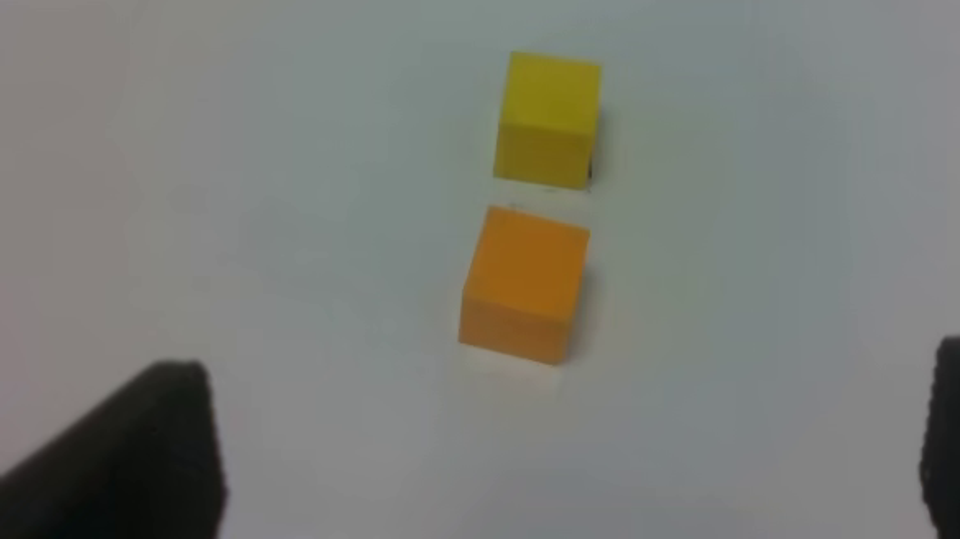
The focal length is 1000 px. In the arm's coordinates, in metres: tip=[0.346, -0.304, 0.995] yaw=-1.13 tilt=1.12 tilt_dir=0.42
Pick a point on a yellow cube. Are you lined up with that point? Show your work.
Yellow cube: at (546, 120)
Going straight down, the gripper lands: below the image
Offset right in the image ~ 0.024 m
Offset up in the image ~ 0.221 m
Image right, in the arm's axes = (cos(yaw), sin(yaw)) = (cos(-1.13), sin(-1.13)) = (0.427, -0.904)
Image up, in the arm's axes = (-sin(yaw), cos(yaw)) = (0.904, 0.427)
Move = offset right * image right + offset up * image up = 0.024 * (0.427, -0.904) + 0.221 * (0.904, 0.427) = (0.210, 0.073) m
New position = tip + move = (0.346, -0.304) + (0.210, 0.073) = (0.556, -0.231) m
Length of the move = sqrt(0.210**2 + 0.073**2) = 0.222 m
Lined up (within 0.02 m)? 0.222 >= 0.02, so no
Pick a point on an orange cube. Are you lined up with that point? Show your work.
Orange cube: at (526, 283)
Going straight down, the gripper lands: below the image
Offset right in the image ~ 0.015 m
Offset up in the image ~ 0.147 m
Image right, in the arm's axes = (cos(yaw), sin(yaw)) = (cos(-1.13), sin(-1.13)) = (0.427, -0.904)
Image up, in the arm's axes = (-sin(yaw), cos(yaw)) = (0.904, 0.427)
Move = offset right * image right + offset up * image up = 0.015 * (0.427, -0.904) + 0.147 * (0.904, 0.427) = (0.139, 0.049) m
New position = tip + move = (0.346, -0.304) + (0.139, 0.049) = (0.485, -0.255) m
Length of the move = sqrt(0.139**2 + 0.049**2) = 0.147 m
Lined up (within 0.02 m)? 0.147 >= 0.02, so no
